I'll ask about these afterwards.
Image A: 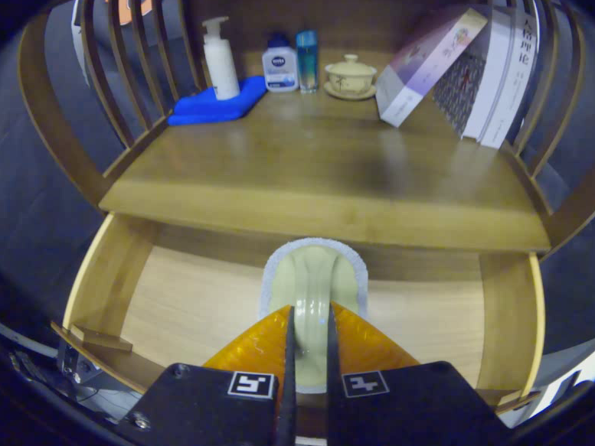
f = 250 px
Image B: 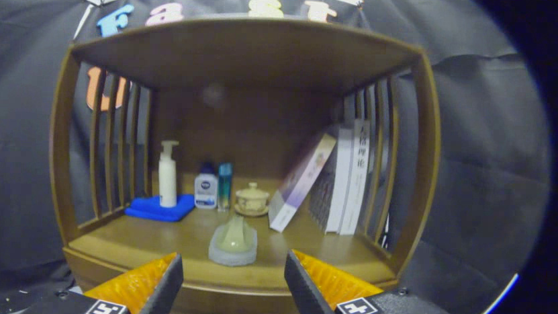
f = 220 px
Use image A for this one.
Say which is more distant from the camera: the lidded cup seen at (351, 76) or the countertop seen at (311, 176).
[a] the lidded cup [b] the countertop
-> a
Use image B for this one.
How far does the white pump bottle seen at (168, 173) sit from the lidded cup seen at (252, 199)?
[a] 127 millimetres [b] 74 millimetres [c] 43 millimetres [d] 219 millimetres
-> d
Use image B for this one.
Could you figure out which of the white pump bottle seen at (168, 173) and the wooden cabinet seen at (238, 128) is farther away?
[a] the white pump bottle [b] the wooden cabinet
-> b
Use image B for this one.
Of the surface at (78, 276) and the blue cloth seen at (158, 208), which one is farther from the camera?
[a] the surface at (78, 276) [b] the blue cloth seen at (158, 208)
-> b
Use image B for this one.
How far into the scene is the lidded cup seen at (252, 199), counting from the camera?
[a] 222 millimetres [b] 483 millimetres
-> b
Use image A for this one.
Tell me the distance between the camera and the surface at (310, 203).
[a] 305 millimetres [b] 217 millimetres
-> b
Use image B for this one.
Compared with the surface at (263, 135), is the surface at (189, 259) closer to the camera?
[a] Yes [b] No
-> a
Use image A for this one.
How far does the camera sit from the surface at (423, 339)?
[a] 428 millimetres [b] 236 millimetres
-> b
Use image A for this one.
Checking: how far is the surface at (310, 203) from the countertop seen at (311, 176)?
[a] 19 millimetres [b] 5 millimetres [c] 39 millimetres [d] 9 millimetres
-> c
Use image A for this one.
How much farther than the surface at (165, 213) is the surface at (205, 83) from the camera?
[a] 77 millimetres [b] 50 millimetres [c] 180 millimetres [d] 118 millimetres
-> c
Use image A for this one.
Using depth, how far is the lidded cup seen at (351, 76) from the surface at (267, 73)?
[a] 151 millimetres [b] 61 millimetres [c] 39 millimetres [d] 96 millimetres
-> a
